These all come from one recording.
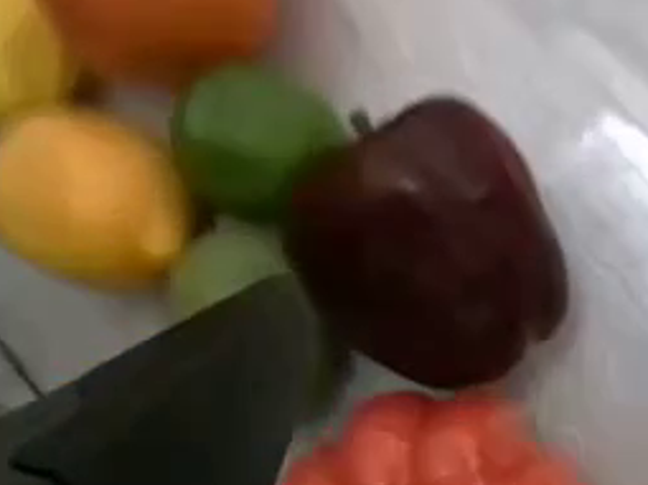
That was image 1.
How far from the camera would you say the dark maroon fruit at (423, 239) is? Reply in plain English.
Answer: I'd say 19.9 centimetres.
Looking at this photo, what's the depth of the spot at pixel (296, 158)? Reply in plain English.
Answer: It's 24.0 centimetres away.
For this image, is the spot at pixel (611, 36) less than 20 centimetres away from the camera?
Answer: no
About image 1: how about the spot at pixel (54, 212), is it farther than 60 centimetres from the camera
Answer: no
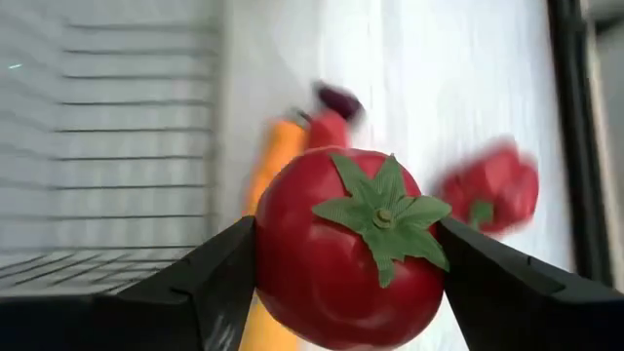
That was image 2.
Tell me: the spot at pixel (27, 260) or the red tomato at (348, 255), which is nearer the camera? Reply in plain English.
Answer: That would be the red tomato at (348, 255).
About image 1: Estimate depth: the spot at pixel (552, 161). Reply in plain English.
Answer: 24.8 centimetres.
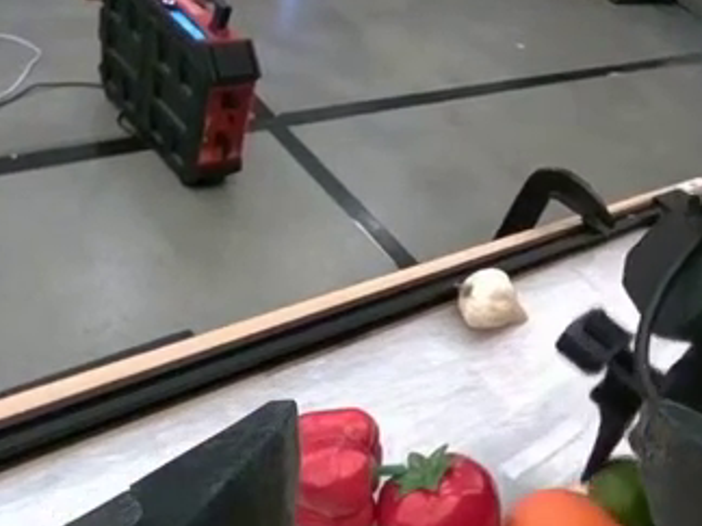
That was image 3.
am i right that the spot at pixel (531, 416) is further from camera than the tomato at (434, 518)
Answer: yes
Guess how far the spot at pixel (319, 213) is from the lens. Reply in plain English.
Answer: Somewhere near 214.1 centimetres.
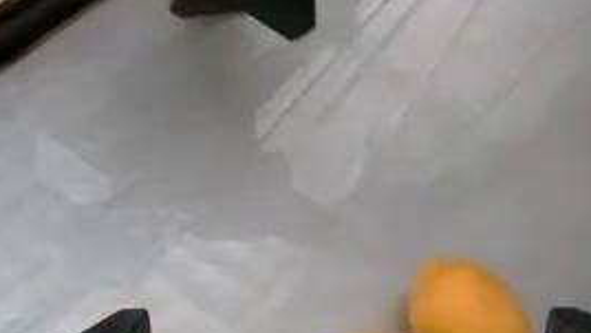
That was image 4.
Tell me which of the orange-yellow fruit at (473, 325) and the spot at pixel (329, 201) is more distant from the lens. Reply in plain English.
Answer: It would be the spot at pixel (329, 201).
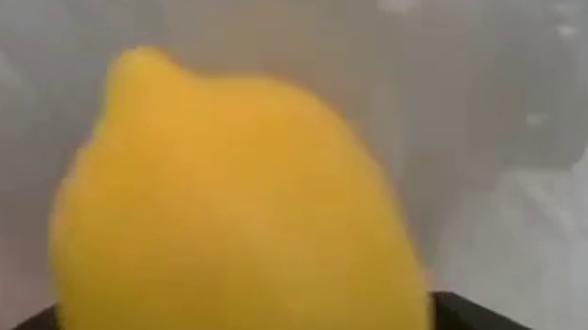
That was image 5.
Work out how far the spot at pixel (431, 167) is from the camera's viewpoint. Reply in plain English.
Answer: Somewhere near 11.8 centimetres.
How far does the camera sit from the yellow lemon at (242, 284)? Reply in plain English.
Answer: Depth: 8.5 centimetres.
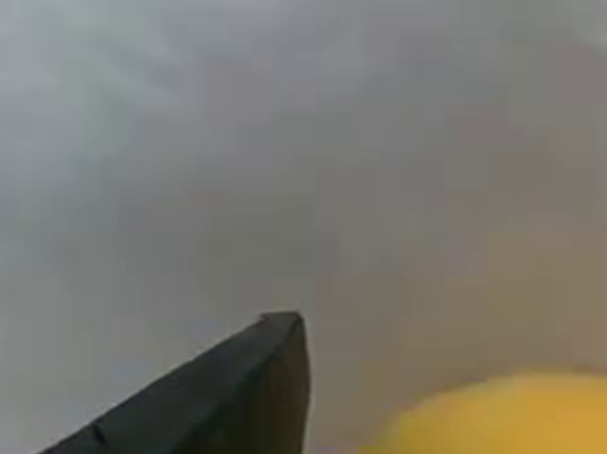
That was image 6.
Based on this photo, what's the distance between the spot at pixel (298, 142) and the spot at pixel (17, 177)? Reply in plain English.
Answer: Around 4.1 centimetres.
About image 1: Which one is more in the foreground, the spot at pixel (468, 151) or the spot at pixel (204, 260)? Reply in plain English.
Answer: That would be the spot at pixel (468, 151).
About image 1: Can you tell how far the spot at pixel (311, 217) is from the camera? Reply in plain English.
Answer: Its depth is about 21.9 centimetres.
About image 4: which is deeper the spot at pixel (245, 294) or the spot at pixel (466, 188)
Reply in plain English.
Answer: The spot at pixel (466, 188) is farther.
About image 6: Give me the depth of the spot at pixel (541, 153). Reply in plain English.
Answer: 11.9 centimetres.
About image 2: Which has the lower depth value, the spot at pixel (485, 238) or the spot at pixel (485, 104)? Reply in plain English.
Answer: Closer: the spot at pixel (485, 238)
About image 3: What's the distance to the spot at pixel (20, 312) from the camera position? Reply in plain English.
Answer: Around 159.6 centimetres.
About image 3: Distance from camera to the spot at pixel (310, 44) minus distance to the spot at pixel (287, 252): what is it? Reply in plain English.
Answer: That's about 101.8 centimetres.
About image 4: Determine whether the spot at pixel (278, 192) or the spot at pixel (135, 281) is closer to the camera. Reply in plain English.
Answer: The spot at pixel (135, 281), I think.
